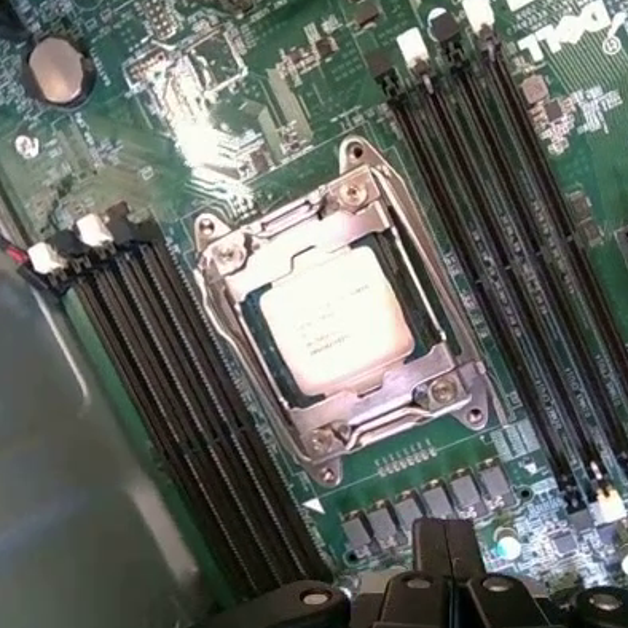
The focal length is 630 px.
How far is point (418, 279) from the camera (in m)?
0.200
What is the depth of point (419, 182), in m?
0.199
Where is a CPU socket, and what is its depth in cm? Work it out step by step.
Position in the image: (329, 295)
Edge pixels: (244, 369), (444, 270)
Apparent size = √((444 - 244)² + (369 - 270)²) = 223 px
Physical size ≈ 7.6 cm
Distance from the camera = focal length × physical size / apparent size = 630 × 7.6 / 223 = 21.5 cm
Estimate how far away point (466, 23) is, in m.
0.173
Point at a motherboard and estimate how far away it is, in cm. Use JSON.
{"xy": [534, 254], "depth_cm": 19.4}
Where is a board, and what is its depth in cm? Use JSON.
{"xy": [223, 107], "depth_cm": 20.4}
